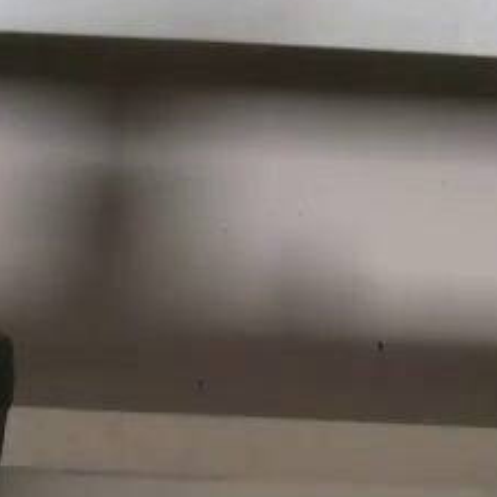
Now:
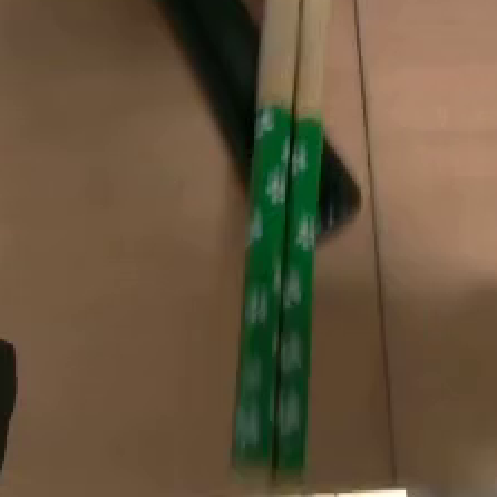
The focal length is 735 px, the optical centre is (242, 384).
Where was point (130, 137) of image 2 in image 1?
out of view
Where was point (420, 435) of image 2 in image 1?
out of view
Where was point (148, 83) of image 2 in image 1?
out of view
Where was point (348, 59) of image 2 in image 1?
out of view
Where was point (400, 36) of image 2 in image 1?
out of view
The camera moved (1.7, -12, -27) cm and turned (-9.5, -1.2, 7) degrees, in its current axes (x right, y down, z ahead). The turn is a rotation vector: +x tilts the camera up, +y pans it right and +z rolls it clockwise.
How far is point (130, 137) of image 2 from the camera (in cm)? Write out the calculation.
Same point in image 1: out of view, so can't triangulate
Depth by eye ~ 17.2 cm
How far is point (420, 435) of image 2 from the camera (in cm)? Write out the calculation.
Same point in image 1: out of view, so can't triangulate
Depth by eye ~ 16.1 cm
